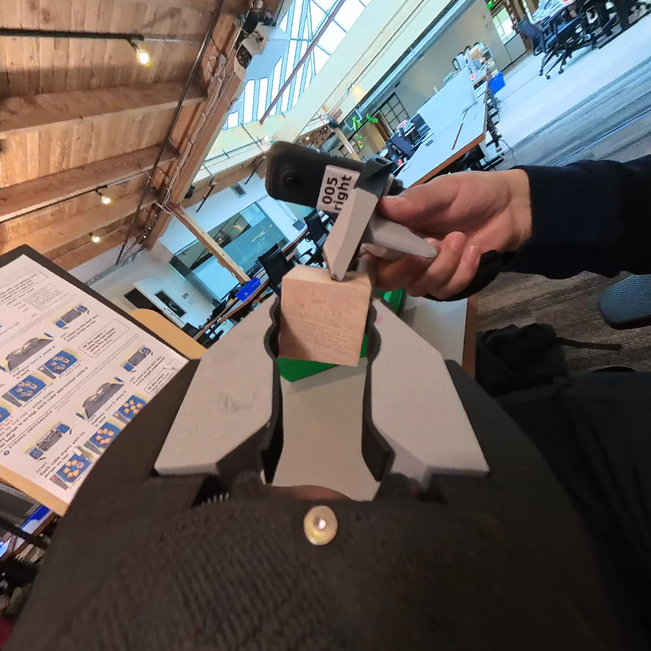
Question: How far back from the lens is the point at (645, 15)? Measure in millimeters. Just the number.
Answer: 3763

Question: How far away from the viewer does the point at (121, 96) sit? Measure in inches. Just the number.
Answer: 130.7

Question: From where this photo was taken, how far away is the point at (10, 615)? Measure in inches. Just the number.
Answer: 109.5

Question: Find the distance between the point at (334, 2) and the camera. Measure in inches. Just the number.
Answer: 186.1

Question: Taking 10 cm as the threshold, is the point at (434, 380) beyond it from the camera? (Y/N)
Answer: N

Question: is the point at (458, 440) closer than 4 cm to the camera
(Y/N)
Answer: N

